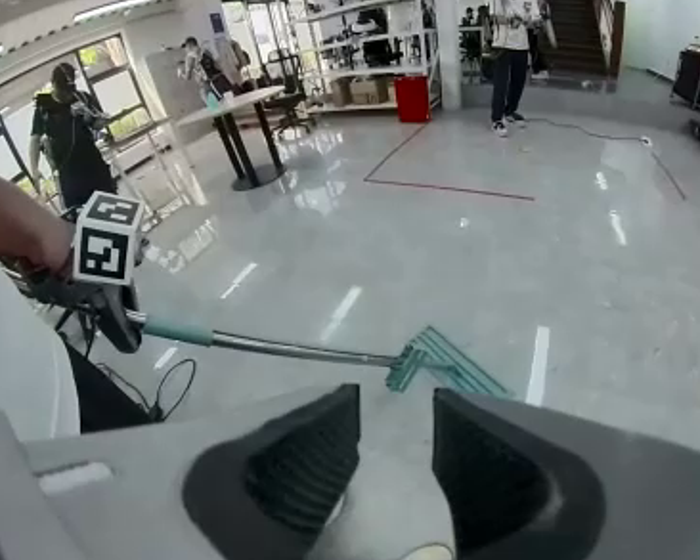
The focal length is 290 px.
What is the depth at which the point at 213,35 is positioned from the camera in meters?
4.53

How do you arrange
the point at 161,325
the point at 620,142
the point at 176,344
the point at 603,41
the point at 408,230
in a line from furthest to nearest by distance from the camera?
the point at 603,41 → the point at 620,142 → the point at 408,230 → the point at 176,344 → the point at 161,325

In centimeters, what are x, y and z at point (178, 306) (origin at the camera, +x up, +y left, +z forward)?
(-15.0, 89.8, 144.1)

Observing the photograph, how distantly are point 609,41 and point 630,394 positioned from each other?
533.2cm

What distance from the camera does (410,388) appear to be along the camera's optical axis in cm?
89.9

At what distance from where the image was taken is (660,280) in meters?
0.84

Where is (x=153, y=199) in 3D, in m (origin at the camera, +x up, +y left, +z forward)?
(0.808, 2.115, 2.778)

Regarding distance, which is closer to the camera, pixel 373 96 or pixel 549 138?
pixel 549 138

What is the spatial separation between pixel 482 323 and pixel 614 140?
2420 millimetres

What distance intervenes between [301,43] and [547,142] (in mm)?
3691

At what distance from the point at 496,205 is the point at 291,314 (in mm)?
1224

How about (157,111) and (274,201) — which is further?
(157,111)

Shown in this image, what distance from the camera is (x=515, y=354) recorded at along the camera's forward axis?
0.88 m

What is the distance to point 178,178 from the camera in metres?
3.05

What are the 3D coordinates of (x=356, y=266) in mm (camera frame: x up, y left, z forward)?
(63, -31, 1363)

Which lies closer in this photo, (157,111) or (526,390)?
(526,390)

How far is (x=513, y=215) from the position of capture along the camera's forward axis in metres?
1.36

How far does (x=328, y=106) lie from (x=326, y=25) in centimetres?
134.8

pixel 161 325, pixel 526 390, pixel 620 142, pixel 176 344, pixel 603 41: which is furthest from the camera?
pixel 603 41

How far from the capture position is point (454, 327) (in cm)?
101.5

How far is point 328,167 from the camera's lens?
2.25 m

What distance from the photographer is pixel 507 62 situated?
1815 mm

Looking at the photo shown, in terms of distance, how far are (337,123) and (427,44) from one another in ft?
4.49
